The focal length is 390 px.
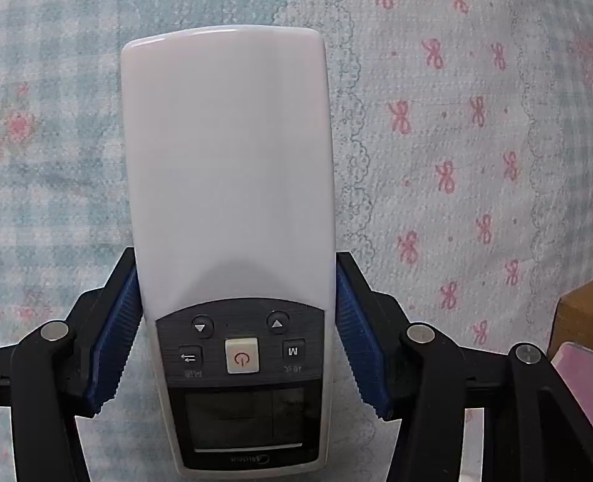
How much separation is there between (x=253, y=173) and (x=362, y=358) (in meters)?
0.06

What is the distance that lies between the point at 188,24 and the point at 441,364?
0.15m

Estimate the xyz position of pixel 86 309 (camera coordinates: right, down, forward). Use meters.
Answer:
(-0.051, 0.019, 0.086)

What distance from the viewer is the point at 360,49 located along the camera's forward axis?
0.521 feet

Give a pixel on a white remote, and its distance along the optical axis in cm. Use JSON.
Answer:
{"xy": [233, 216], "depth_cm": 10.1}

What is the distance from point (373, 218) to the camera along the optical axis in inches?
6.87

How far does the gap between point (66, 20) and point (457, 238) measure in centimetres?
21.3

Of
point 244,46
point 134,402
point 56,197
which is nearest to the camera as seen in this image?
point 244,46

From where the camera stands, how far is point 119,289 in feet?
0.31

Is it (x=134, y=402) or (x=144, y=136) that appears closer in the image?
(x=144, y=136)

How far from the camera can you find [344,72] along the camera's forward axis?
159mm

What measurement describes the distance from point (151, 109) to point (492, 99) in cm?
17.6

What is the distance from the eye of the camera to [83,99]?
0.13 meters

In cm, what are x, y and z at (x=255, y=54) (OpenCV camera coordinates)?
(-1.0, -4.8, 9.1)

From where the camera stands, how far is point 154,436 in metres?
0.17

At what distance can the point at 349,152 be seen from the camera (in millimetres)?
166

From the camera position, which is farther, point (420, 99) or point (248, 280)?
point (420, 99)

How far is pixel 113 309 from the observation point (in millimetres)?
86
